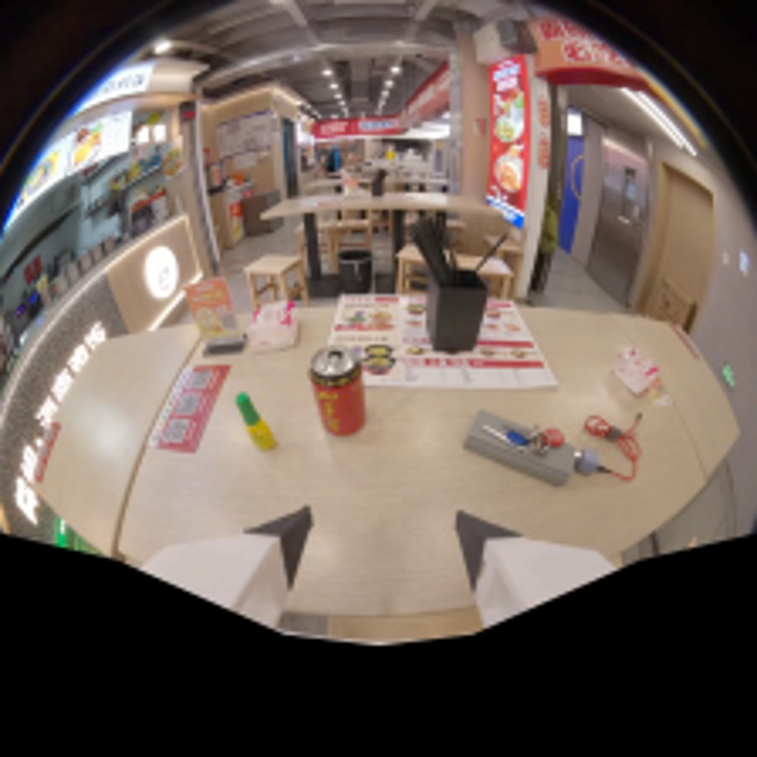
Width of the red can at (339, 390) please.
1. 56 mm
2. 16 mm
3. 103 mm
4. 30 mm
Answer: 1
how long the red can at (339, 390) in real life
1. 63 mm
2. 115 mm
Answer: 2
Tell me how far into the scene the printed menu mat at (468, 370) sits, measured from the camera.
1. 226 mm
2. 484 mm
3. 106 mm
Answer: 2
Which is at less depth: the black utensil holder at (457, 309) or the yellow-green marker at (255, 420)?
1. the black utensil holder
2. the yellow-green marker
Answer: 2
In this picture, how far from the camera is the flat grey case at (522, 447)?
1. 334 mm
2. 1259 mm
3. 809 mm
4. 520 mm
Answer: 1
Depth reading at the keychain at (552, 437)?
1. 648 mm
2. 2427 mm
3. 1254 mm
4. 335 mm
Answer: 4
